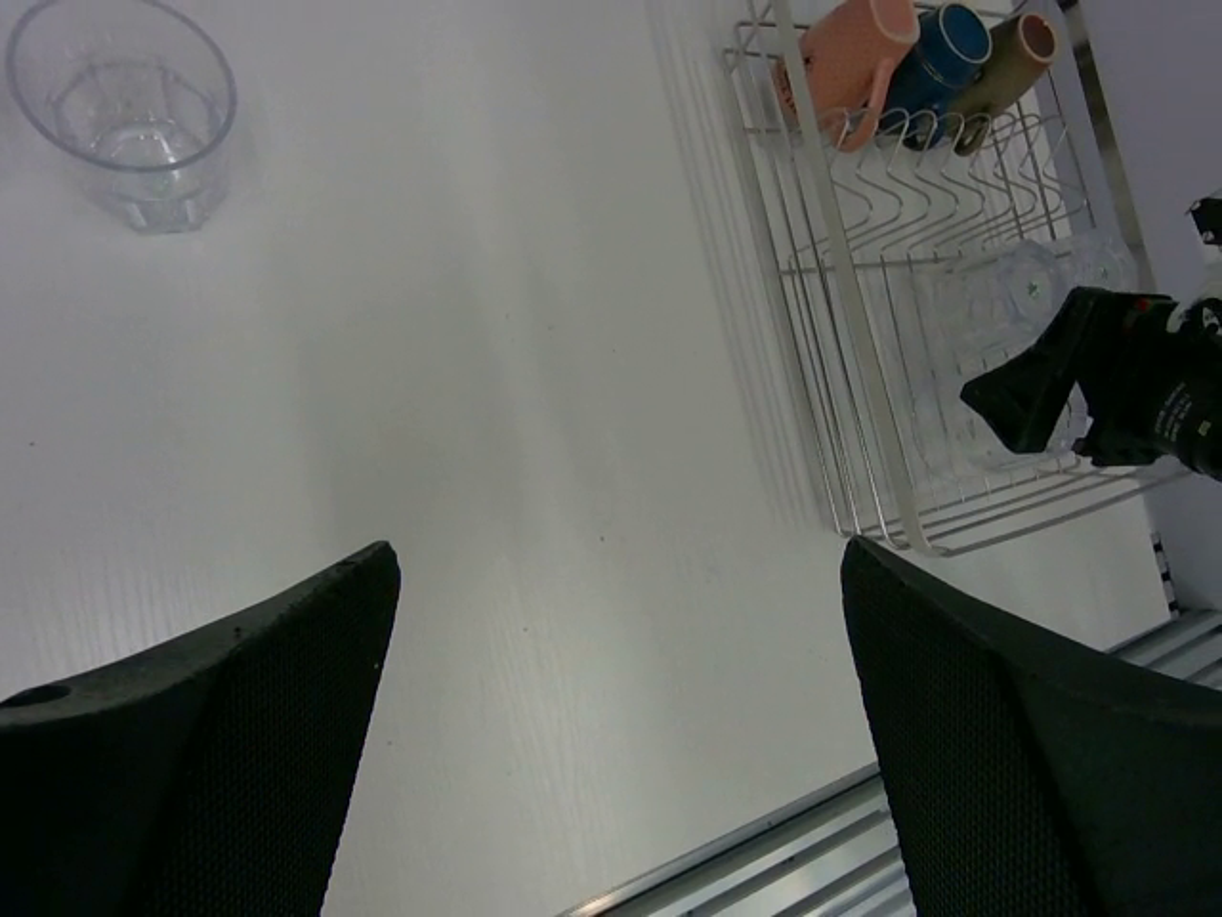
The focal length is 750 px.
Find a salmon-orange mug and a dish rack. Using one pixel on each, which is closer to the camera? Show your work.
Salmon-orange mug: pixel (860, 42), depth ≈ 49.2 cm
Dish rack: pixel (812, 247), depth ≈ 56.7 cm
Comparison: 49.2 < 56.7
Answer: salmon-orange mug
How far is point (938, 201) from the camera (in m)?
0.650
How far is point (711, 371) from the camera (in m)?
0.526
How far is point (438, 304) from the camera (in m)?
0.452
